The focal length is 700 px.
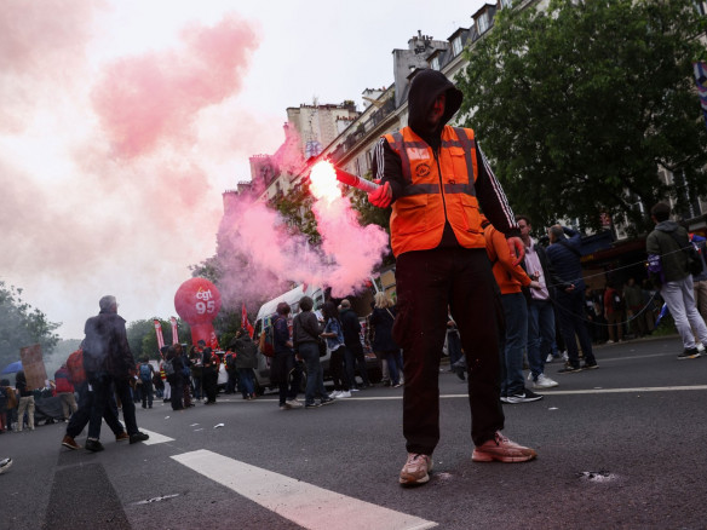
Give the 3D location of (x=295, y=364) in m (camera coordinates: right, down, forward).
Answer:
(-1.02, 1.77, 12.38)

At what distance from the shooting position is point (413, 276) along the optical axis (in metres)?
3.66

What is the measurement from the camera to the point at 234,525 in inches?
122

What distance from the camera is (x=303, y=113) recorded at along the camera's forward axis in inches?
2085

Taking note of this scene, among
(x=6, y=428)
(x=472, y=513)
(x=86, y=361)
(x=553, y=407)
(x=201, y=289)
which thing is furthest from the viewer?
(x=201, y=289)

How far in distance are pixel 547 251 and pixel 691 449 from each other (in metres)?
6.66

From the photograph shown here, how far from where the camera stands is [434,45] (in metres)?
48.9

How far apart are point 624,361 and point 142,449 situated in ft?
23.0

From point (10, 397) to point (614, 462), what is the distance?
21.5m

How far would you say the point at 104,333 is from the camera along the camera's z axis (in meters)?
8.47

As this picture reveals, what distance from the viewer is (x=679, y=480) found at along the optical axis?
9.15ft

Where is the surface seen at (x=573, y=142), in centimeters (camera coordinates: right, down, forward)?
(655, -367, 2105)

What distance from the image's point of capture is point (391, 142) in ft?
12.2

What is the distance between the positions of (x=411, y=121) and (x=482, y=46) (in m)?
21.0

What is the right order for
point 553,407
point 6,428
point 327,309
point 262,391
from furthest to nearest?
point 6,428 → point 262,391 → point 327,309 → point 553,407

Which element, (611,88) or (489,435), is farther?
(611,88)

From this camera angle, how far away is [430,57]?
42982 mm

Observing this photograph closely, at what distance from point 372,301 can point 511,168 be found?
7932 mm

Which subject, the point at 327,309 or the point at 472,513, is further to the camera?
the point at 327,309

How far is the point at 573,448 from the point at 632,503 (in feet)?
4.25

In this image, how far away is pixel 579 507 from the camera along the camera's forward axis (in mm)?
2584

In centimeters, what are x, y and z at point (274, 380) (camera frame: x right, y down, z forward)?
(-134, 195, 1179)

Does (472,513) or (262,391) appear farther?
(262,391)
